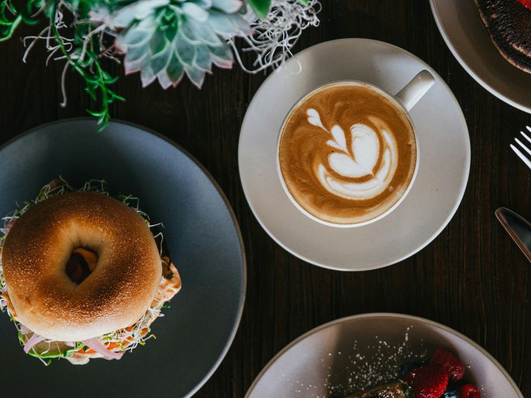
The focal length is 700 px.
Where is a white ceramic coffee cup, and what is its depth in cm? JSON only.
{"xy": [401, 102], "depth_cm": 44.1}
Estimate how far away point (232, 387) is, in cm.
48.2
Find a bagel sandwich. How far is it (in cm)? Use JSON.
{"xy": [83, 273], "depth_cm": 45.4}
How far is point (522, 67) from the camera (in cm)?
45.5
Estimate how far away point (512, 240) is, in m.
0.477
